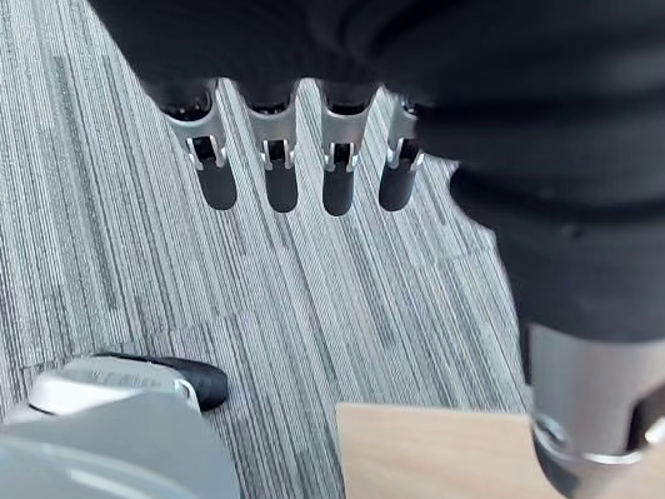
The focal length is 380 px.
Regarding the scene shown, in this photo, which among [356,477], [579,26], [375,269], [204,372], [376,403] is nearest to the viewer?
[579,26]

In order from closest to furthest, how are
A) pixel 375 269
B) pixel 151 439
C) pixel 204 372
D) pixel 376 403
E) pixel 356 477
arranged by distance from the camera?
pixel 151 439 < pixel 356 477 < pixel 204 372 < pixel 376 403 < pixel 375 269

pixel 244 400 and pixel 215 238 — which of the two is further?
pixel 215 238

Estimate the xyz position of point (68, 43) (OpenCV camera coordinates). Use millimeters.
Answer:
(-433, -337, 642)

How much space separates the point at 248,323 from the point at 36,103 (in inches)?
18.32

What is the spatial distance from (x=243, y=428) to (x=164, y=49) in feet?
1.831

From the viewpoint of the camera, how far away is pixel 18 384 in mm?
462

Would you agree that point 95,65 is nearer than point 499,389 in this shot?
Yes

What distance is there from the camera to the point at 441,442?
31.4cm

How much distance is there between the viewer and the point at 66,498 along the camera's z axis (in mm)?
128

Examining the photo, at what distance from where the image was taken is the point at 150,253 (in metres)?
0.575

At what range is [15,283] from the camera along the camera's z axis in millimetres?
499

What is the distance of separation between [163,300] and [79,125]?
1.008ft

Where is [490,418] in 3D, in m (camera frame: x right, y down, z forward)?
(0.112, 0.119, 0.266)

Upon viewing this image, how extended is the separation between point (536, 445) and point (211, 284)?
561mm

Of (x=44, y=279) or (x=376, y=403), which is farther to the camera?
(x=376, y=403)

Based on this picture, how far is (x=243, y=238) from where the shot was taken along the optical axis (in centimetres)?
63.5

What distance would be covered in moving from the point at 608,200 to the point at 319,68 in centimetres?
5.2

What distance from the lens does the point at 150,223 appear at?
0.590 m

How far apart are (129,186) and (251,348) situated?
0.316m

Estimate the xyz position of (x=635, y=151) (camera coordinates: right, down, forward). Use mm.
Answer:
(31, -10, 41)

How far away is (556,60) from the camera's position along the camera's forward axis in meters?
0.041

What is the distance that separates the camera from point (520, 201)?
5.0 cm
